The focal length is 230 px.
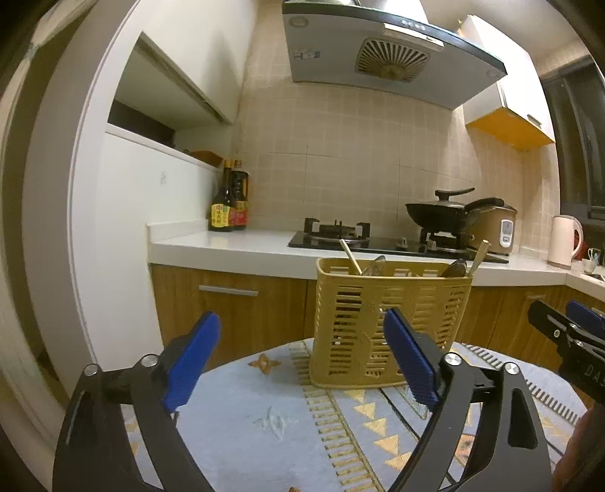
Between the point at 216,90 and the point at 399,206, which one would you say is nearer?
the point at 216,90

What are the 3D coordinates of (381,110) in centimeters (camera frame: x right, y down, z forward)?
(39.6, -71.1, 96.4)

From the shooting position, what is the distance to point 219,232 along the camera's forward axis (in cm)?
79.7

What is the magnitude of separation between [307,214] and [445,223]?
1.982 feet

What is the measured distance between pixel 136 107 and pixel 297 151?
766mm

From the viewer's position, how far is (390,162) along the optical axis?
1.009 m

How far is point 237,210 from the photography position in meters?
0.896

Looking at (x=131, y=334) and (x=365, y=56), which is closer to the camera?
(x=131, y=334)

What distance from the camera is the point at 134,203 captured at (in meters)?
0.425

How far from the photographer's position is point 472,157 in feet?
3.192

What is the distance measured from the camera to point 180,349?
0.247 feet

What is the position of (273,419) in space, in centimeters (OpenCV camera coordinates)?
(-3.1, 17.5, 19.6)

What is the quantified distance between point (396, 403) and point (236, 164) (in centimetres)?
96.9

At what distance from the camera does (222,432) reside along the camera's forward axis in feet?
0.553

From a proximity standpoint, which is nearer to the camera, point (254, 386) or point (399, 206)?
point (254, 386)

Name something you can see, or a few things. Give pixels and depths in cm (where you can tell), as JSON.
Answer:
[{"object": "blue patterned cloth", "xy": [257, 420], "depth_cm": 19.3}, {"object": "yellow slotted utensil basket", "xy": [357, 328], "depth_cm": 23.0}, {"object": "white kitchen counter", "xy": [227, 242]}]

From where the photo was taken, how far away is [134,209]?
426mm

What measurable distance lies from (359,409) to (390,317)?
0.604 ft
